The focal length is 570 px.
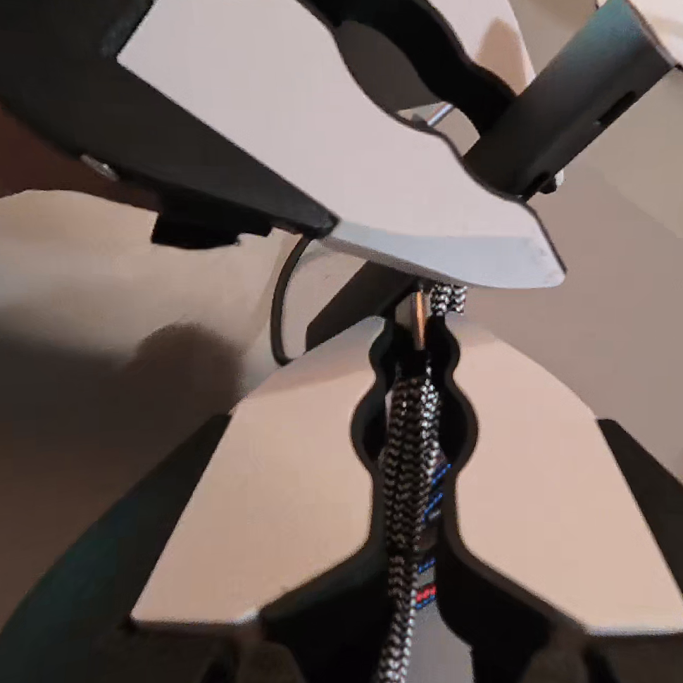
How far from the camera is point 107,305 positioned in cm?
23.1

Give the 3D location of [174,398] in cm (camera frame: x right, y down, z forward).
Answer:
(-5.7, 2.1, 21.2)

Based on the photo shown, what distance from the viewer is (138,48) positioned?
9.2 cm

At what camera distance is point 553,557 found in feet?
0.23

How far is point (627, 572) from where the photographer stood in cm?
6.6

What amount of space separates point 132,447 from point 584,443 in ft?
0.52

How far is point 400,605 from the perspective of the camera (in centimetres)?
13.2

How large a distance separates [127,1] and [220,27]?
0.53 inches

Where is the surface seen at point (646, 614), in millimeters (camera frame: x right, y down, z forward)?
(36, 32, 61)

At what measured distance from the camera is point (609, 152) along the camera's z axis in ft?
1.03

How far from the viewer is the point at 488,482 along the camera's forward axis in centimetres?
8.1

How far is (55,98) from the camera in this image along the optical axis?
89 mm

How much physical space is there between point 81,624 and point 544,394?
0.248ft

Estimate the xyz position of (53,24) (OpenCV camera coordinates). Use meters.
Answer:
(-0.040, -0.045, 0.089)

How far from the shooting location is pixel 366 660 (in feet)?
0.52
